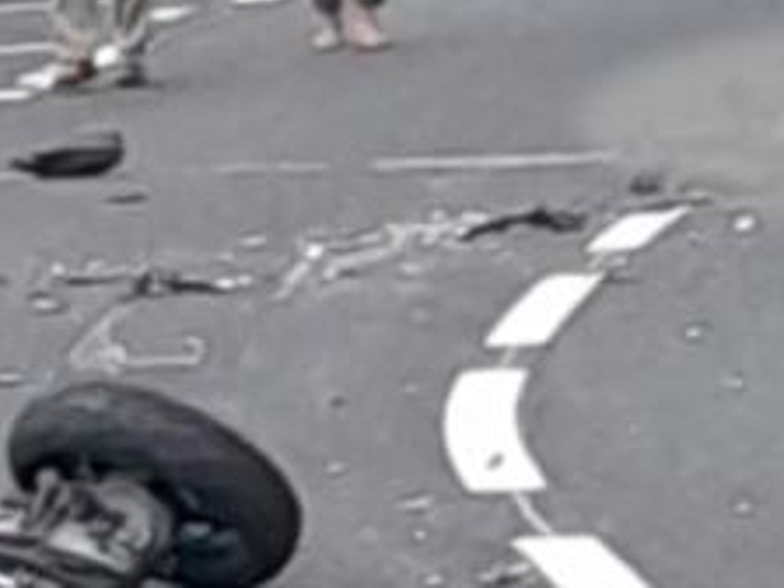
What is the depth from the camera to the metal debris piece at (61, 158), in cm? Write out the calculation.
Opposite edges: (12, 167), (125, 142)
Actual size across the line of sight ≈ 36.5 cm
Apparent size = √((125 - 12)² + (167 - 142)²) = 116 px
Focal length ≈ 5330 px
Depth = focal length · actual size / apparent size = 5330 · 36.5 / 116 = 1677.1 cm
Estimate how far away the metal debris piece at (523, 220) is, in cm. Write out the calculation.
Opposite edges: (460, 230), (588, 219)
Actual size across the line of sight ≈ 36.6 cm
Apparent size = √((588 - 460)² + (230 - 219)²) = 128 px
Depth = focal length · actual size / apparent size = 5330 · 36.6 / 128 = 1524.0 cm
